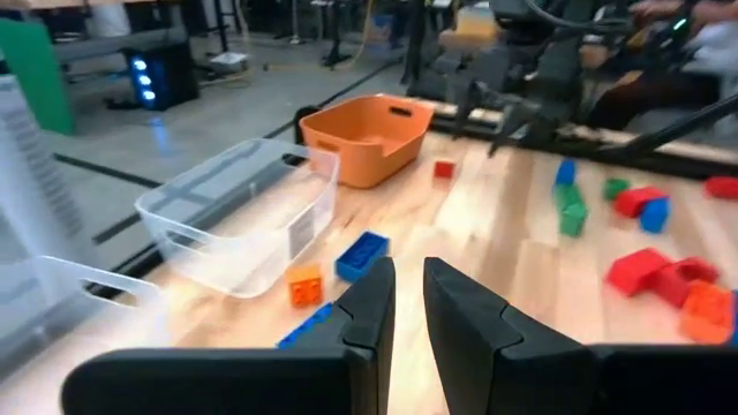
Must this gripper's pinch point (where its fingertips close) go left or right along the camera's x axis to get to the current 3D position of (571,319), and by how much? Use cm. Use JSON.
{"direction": "right", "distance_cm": 18.5}

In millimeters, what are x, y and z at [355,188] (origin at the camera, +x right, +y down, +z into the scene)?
(-25, -35, 560)

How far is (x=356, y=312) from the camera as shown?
70 millimetres

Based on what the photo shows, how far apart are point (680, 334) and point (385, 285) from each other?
408mm

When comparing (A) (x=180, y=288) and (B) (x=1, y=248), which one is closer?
(A) (x=180, y=288)

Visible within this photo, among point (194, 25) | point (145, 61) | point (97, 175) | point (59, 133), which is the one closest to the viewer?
point (97, 175)

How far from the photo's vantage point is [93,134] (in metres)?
2.834

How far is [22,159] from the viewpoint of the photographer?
106.0cm

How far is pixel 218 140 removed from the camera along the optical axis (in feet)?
9.242

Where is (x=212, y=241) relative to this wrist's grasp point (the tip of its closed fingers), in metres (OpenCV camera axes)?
(-0.151, 0.007, 0.220)

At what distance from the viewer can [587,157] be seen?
26.48 inches

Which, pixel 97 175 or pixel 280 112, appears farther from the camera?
pixel 280 112

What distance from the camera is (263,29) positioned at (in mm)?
4650

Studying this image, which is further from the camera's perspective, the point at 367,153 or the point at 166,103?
the point at 166,103

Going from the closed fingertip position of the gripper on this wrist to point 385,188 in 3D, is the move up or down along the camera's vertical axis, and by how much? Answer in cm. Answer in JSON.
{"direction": "up", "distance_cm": 5.4}

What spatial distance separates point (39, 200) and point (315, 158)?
113.1 cm

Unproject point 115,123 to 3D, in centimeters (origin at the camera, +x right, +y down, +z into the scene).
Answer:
(-209.8, -72.1, 302.3)

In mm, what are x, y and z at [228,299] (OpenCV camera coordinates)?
(-142, 87, 369)

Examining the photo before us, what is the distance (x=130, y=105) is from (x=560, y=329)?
12.877 ft

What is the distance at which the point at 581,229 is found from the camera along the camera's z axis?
19.39 inches

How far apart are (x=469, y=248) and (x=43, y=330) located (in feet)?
1.377

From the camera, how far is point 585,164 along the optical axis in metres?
0.661

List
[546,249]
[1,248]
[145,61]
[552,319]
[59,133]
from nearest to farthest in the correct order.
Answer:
[552,319]
[546,249]
[1,248]
[59,133]
[145,61]

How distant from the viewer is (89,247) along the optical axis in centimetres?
133.2

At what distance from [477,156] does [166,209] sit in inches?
19.72

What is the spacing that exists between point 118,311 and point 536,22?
0.507 m

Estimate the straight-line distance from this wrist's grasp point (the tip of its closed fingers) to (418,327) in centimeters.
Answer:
25.8
